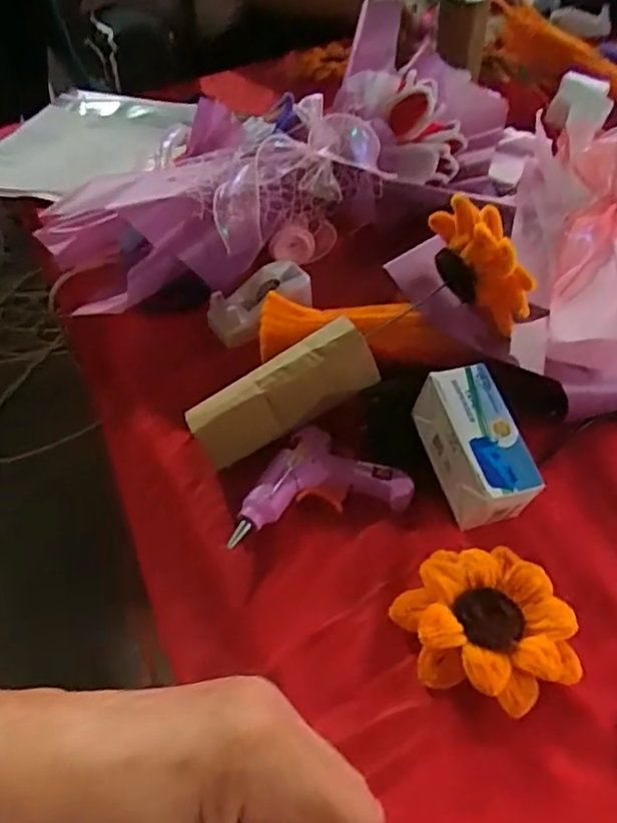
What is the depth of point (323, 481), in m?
0.483
